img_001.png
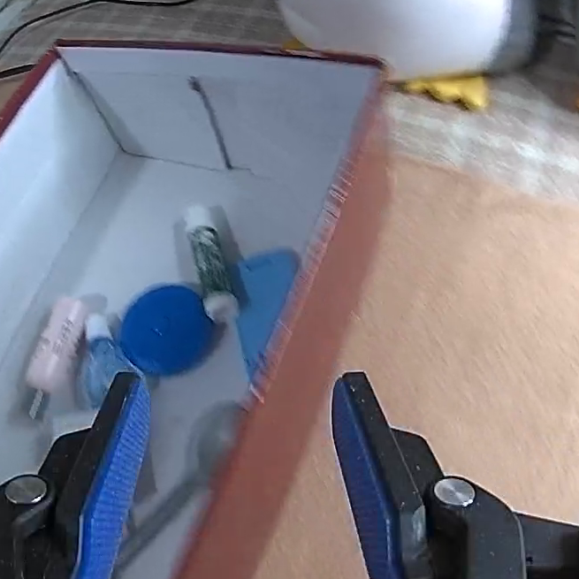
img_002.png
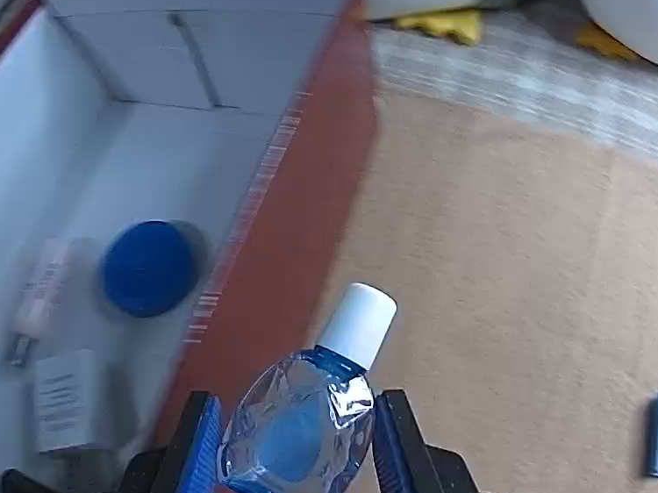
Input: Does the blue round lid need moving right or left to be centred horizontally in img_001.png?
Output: Right.
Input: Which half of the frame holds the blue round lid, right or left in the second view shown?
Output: Left.
